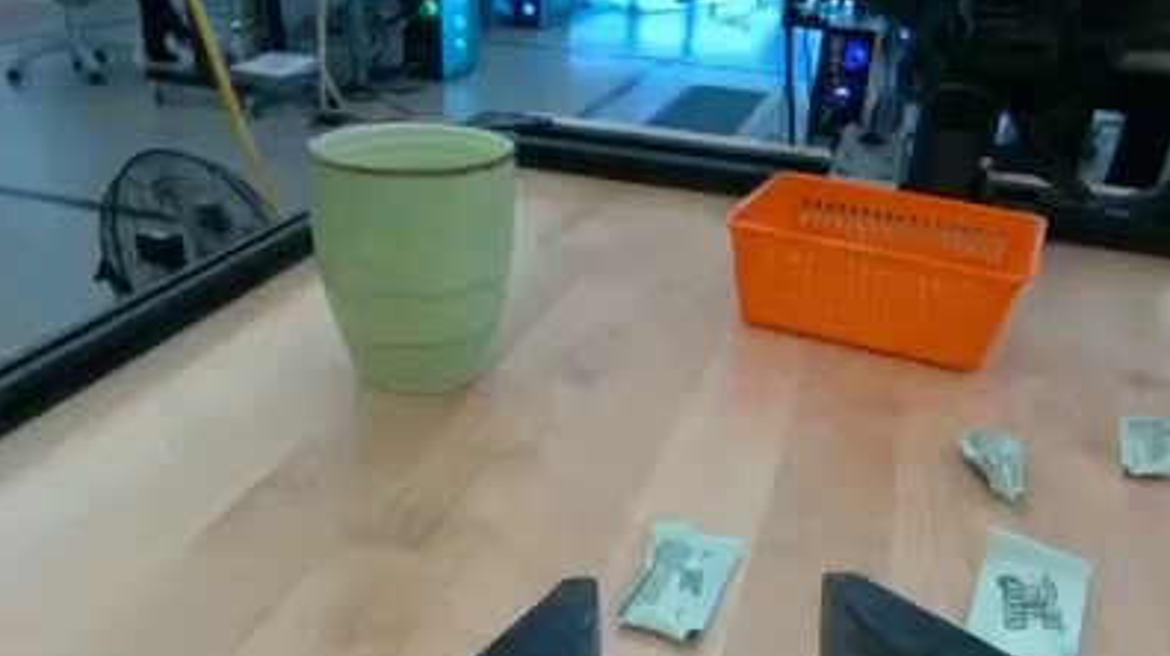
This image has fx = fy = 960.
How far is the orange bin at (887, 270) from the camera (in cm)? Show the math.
Actual size: about 13.6 cm
Endpoints: (732, 244), (1014, 295)
Size in the image = sqrt((1014 - 732)^2 + (295 - 244)^2) = 287 px
Distance = focal length * actual size / size in the image = 960 * 13.6 / 287 = 45.5 cm
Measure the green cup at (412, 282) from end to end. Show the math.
Actual size: about 12.0 cm
Endpoints: (412, 125), (412, 391)
Size in the image = 391 - 125 = 266 px
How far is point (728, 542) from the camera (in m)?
0.343
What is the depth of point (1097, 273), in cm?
61.0
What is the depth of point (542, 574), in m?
0.323
